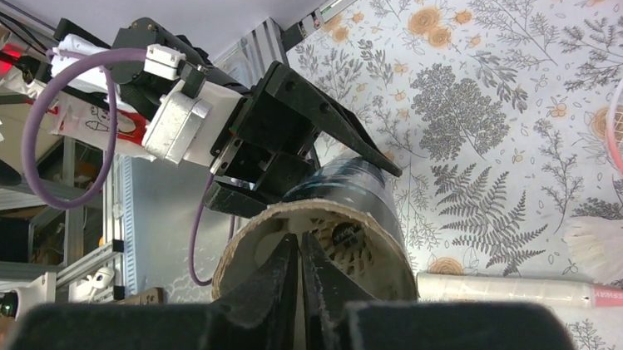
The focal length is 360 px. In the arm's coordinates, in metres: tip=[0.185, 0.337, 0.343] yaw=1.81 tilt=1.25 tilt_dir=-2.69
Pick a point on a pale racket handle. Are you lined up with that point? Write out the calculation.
Pale racket handle: at (556, 293)
Going straight down, the gripper lands at: (456, 282)
Gap right in the image ≈ 0.092 m
Gap up in the image ≈ -0.015 m
Image right, in the arm's axes = (cos(yaw), sin(yaw)) = (cos(1.81), sin(1.81)) = (-0.237, 0.972)
Image up, in the arm's axes = (-sin(yaw), cos(yaw)) = (-0.972, -0.237)
Move = gap right × image right + gap up × image up = 0.092 × (-0.237, 0.972) + (-0.015) × (-0.972, -0.237) = (-0.007, 0.093) m
Target = tip + move = (0.185, 0.337) + (-0.007, 0.093) = (0.178, 0.430) m
Distance to move = √((-0.007)² + 0.093²) = 0.093 m
Lined up (within 0.02 m)? 0.093 ≥ 0.02, so no
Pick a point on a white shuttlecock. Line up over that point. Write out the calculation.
White shuttlecock: at (608, 243)
Going straight down, the gripper lands at: (456, 282)
Gap right in the image ≈ 0.141 m
Gap up in the image ≈ 0.030 m
Image right, in the arm's axes = (cos(yaw), sin(yaw)) = (cos(1.81), sin(1.81)) = (-0.237, 0.972)
Image up, in the arm's axes = (-sin(yaw), cos(yaw)) = (-0.972, -0.237)
Move = gap right × image right + gap up × image up = 0.141 × (-0.237, 0.972) + 0.030 × (-0.972, -0.237) = (-0.063, 0.130) m
Target = tip + move = (0.185, 0.337) + (-0.063, 0.130) = (0.122, 0.467) m
Distance to move = √((-0.063)² + 0.130²) = 0.144 m
Already lined up (within 0.02 m)? 0.144 ≥ 0.02, so no
